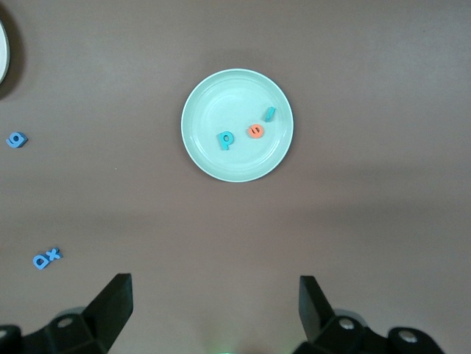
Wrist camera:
The blue plate at column 232, row 99 is the target. How far do I shift sideways and vertically to align, in inches? Just the number. Count right and down as positive. -> [+0.2, -6.2]
How far to go forward till I'm level with the blue plate at column 232, row 99, in inches? Just the number. -> 14.6
